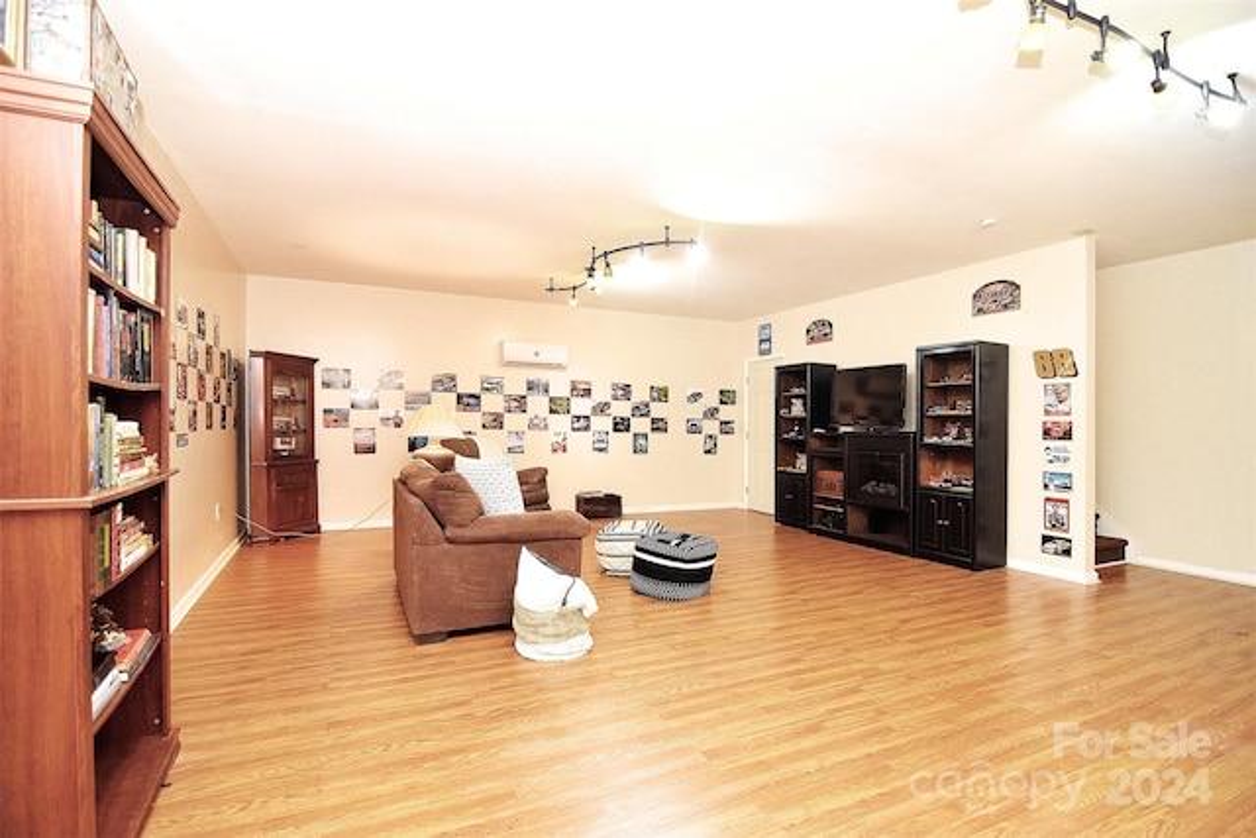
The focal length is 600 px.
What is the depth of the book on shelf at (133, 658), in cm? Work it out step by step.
Opposite edges: (144, 628), (124, 682)
True size: about 18.0 cm
Size in the image = sqrt((144 - 124)^2 + (682 - 628)^2) = 58 px
Depth = focal length * true size / size in the image = 600 * 18.0 / 58 = 186.2 cm
